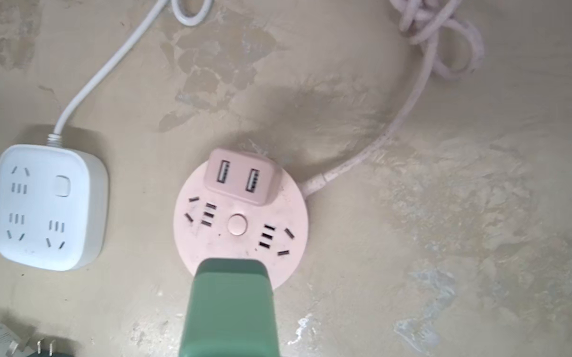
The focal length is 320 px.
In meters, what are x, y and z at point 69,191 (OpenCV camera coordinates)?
(-0.178, 0.009, 0.235)

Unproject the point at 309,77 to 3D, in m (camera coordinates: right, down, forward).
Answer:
(0.015, -0.072, 0.259)

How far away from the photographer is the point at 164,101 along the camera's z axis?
264mm

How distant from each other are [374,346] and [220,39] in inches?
10.03

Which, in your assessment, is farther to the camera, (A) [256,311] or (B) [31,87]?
(B) [31,87]

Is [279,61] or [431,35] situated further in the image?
[279,61]

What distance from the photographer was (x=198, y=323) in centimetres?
8.0

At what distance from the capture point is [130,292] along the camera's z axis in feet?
0.852

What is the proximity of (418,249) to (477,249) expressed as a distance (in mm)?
37

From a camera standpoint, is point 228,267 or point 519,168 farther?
point 519,168

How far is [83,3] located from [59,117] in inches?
3.91

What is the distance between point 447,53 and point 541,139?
81 mm

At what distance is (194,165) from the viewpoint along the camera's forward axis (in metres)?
0.261

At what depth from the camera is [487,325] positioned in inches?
9.69

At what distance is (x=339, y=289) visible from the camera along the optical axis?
9.89 inches

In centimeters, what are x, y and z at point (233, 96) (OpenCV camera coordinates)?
(-4.4, -6.2, 26.1)

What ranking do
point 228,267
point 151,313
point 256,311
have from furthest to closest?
point 151,313 → point 228,267 → point 256,311

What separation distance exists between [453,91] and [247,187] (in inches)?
6.50

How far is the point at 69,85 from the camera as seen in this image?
0.271 metres

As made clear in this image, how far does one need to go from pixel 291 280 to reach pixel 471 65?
178mm

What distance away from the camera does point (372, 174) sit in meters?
0.254

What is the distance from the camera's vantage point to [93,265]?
0.263 metres

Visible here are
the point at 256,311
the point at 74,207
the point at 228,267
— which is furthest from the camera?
the point at 74,207
